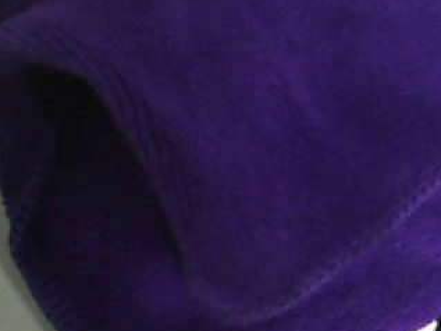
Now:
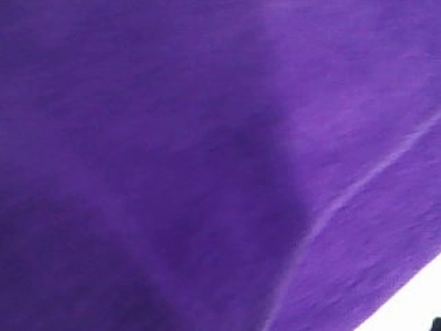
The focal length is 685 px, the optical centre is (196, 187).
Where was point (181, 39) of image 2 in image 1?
out of view
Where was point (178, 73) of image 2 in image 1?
out of view
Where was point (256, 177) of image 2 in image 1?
out of view
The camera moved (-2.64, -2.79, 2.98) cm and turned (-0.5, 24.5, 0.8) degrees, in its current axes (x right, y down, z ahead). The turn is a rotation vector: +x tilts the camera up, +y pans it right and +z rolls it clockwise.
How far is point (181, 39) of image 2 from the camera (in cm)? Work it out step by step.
In image 1: out of view, so can't triangulate
Depth ≈ 12.2 cm
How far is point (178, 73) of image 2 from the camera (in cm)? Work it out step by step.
In image 1: out of view, so can't triangulate
Depth ≈ 12.4 cm
